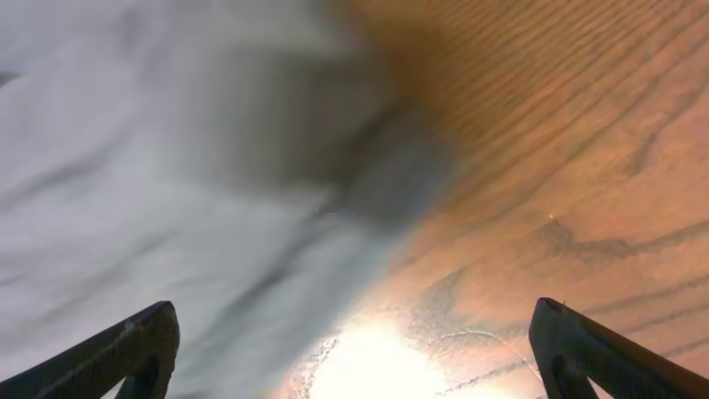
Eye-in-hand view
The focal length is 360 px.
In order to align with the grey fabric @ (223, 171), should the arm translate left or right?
left
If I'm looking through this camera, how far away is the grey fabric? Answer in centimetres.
20.8 centimetres
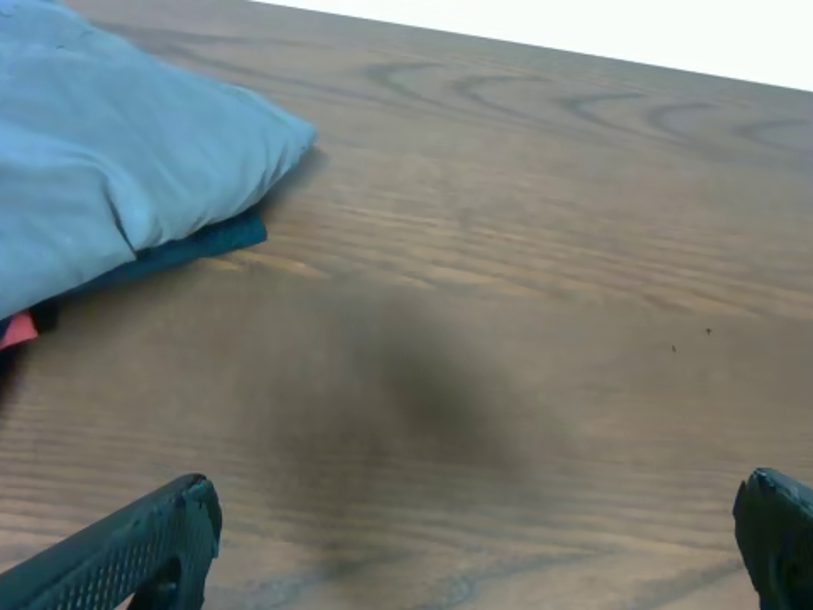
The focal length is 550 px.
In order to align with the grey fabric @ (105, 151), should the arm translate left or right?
left
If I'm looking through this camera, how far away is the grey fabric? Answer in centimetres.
29.3 centimetres
